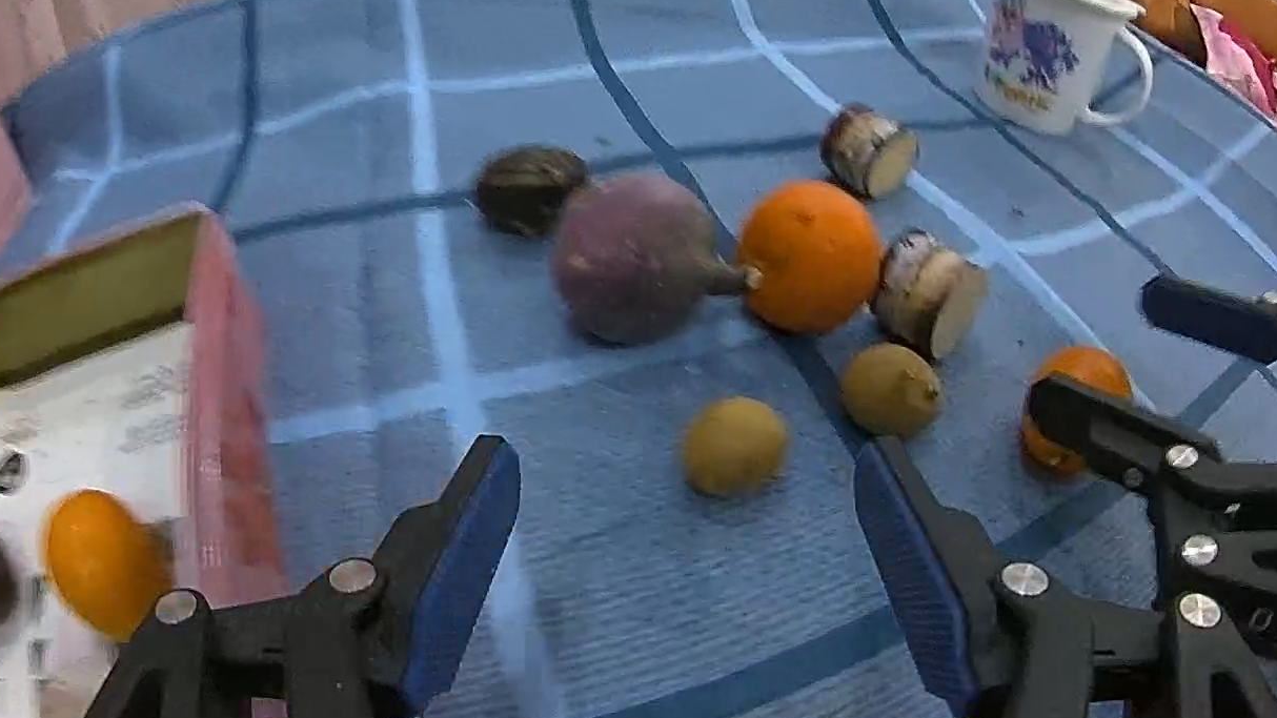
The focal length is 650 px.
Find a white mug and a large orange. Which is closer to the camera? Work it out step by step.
White mug: at (1053, 28), depth ≈ 30.8 cm
Large orange: at (813, 246), depth ≈ 18.7 cm
Comparison: 18.7 < 30.8
Answer: large orange
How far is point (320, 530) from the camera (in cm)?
14.3
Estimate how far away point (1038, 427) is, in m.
0.149
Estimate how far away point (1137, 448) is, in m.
0.117
